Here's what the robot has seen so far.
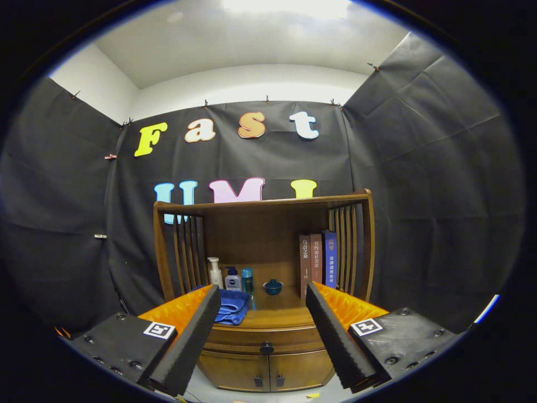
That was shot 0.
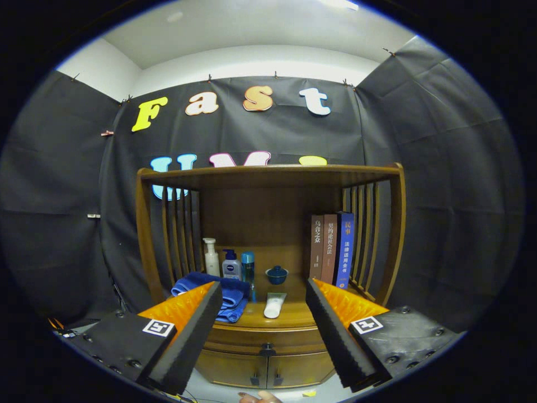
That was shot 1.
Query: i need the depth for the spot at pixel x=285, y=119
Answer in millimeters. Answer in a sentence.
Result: The depth at the spot at pixel x=285, y=119 is 1077 millimetres.
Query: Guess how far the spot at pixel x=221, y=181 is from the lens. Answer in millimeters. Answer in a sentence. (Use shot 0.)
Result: The distance from the camera to the spot at pixel x=221, y=181 is 1125 millimetres.
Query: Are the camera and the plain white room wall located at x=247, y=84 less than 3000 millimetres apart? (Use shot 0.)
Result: Yes
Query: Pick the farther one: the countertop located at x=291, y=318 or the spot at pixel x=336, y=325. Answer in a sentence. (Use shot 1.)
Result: Of the countertop located at x=291, y=318 and the spot at pixel x=336, y=325, the more distant from the viewpoint is the countertop located at x=291, y=318.
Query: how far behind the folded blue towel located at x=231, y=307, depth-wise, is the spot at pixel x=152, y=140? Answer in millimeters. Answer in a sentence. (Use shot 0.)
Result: Seen from the camera, the spot at pixel x=152, y=140 lies further off than the folded blue towel located at x=231, y=307 by about 753 millimetres.
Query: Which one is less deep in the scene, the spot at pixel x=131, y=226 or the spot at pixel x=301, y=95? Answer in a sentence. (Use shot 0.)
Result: Between the spot at pixel x=131, y=226 and the spot at pixel x=301, y=95, the one more in the foreground is the spot at pixel x=131, y=226.
